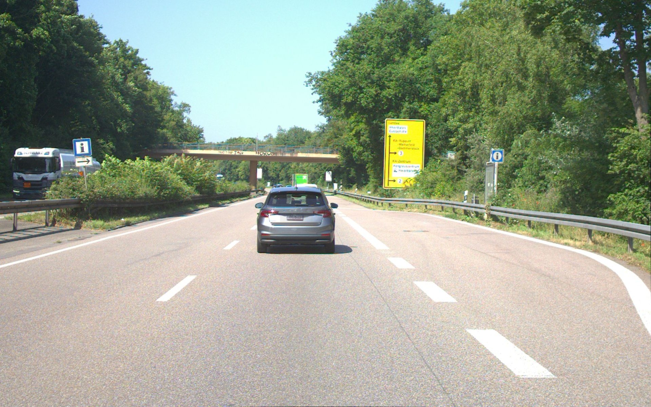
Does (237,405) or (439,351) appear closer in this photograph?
(237,405)

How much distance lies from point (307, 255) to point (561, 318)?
1142 centimetres

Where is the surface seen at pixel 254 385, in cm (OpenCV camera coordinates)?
(-52, 140, 884)

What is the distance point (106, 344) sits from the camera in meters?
11.0

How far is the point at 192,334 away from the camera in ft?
38.5

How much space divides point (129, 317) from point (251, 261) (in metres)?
9.58

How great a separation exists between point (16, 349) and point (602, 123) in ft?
96.9

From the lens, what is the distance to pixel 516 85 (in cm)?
5587

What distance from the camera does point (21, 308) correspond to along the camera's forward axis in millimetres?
14074

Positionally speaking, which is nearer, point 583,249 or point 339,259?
point 339,259

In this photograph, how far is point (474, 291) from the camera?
16.7 meters

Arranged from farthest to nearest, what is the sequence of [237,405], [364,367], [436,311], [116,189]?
[116,189] → [436,311] → [364,367] → [237,405]

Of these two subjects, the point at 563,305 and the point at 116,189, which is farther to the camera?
the point at 116,189

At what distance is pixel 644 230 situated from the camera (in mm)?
24981

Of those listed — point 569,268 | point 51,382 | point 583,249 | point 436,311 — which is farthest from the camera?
point 583,249

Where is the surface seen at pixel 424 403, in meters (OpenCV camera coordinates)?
(0.72, 1.44, 8.25)

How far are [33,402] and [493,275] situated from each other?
12.3 meters

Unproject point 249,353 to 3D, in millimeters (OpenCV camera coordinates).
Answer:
(-669, 1385, 10522)

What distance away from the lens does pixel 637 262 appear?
23563 millimetres

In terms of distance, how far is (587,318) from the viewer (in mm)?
13352

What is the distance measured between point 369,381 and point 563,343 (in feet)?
9.76

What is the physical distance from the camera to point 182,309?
1414 cm

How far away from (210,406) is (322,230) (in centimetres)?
1574
